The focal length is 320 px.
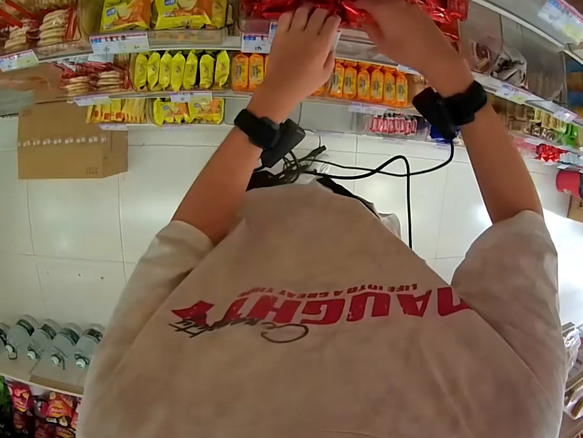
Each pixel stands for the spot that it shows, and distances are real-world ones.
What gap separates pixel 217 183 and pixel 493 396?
0.364m

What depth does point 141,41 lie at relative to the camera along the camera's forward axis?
1.369 ft

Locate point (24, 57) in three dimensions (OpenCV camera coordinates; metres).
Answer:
(-0.480, -0.281, 0.369)

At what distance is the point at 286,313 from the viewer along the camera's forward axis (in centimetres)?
28.2

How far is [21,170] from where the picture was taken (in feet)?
3.442

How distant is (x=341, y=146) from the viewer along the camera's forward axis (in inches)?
61.24

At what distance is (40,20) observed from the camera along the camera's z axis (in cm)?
37.1

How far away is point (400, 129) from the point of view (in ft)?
3.800

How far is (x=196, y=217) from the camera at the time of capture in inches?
15.34

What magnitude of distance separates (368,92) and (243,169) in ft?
1.746

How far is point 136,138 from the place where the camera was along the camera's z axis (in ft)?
4.445

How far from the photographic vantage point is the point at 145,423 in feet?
0.568

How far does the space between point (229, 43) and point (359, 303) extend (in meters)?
0.488

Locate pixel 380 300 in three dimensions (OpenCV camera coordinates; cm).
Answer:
(8.1, 7.5, 28.1)

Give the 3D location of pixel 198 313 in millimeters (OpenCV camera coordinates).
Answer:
(-89, 91, 292)
